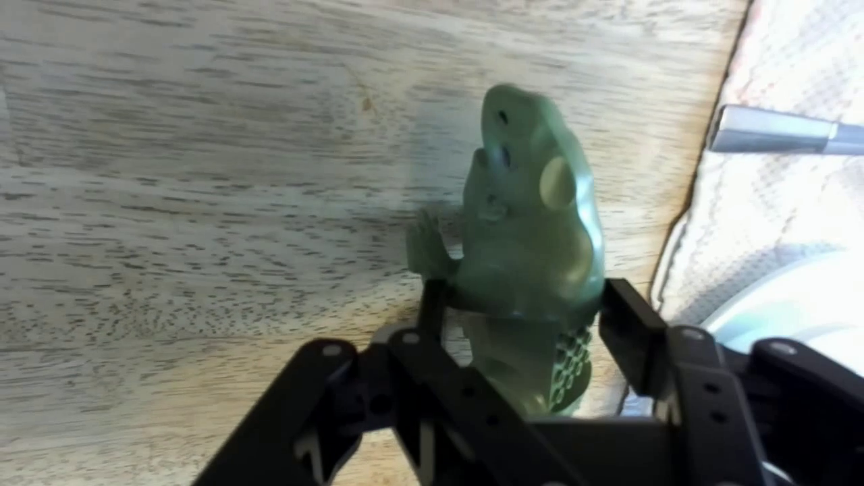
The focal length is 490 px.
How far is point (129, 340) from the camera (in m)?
0.181
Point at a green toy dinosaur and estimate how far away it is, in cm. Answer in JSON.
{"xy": [530, 249], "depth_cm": 14.2}
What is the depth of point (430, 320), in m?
0.134
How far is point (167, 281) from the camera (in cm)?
17.6
